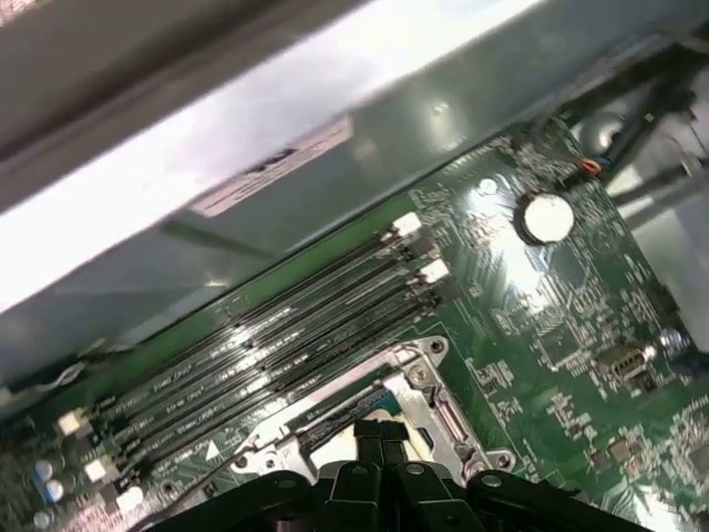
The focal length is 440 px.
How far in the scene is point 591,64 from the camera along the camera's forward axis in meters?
0.15

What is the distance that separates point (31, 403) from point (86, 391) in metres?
0.02

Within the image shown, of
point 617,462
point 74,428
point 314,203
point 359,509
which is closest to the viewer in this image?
point 359,509

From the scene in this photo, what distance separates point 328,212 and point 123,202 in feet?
0.39

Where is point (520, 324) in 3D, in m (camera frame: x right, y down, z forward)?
(0.071, 0.022, 0.187)

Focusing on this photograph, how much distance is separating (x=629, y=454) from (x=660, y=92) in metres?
0.16

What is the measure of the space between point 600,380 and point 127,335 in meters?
0.20

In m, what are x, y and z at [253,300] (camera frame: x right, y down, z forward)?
(-0.042, 0.012, 0.184)

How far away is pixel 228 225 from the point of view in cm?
9.6

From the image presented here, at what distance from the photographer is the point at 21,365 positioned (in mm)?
128

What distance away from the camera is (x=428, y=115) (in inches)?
3.98

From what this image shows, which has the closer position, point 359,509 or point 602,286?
point 359,509

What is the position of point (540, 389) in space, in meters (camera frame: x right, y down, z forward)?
(0.080, 0.050, 0.186)

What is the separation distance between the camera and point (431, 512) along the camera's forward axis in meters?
0.09

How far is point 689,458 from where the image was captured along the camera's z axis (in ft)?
0.61

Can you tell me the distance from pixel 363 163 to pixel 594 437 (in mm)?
160

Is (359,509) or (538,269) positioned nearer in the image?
(359,509)

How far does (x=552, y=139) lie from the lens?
0.19m

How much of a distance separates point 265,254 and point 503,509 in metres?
0.11

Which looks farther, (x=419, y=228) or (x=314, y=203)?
(x=419, y=228)

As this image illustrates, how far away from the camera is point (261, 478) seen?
10.6 cm

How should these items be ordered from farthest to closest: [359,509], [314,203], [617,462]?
[617,462] > [314,203] > [359,509]

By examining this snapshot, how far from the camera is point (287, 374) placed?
18.3 centimetres
